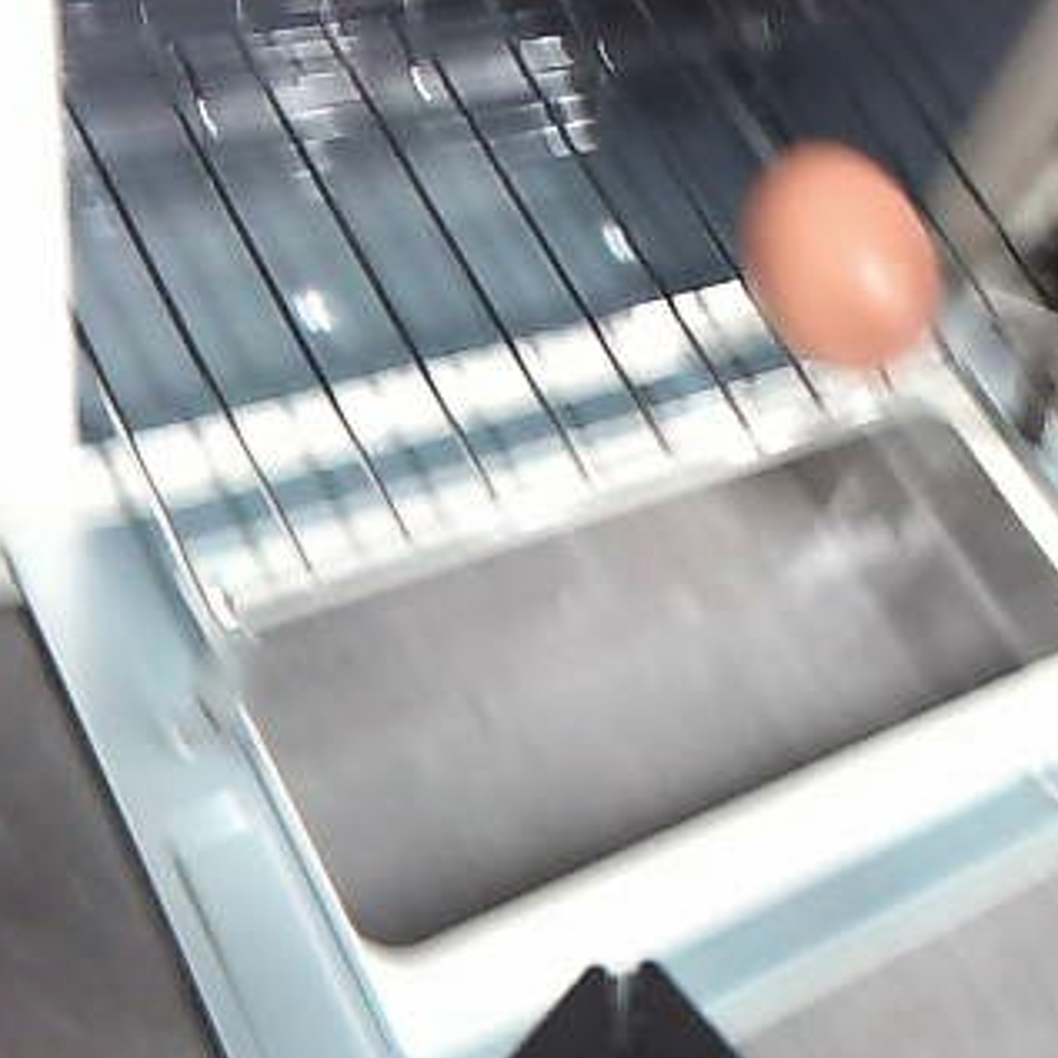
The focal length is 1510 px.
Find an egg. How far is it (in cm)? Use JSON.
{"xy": [836, 255], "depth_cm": 36.3}
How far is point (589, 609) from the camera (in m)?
0.43
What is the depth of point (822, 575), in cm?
45.7
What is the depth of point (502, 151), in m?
0.47
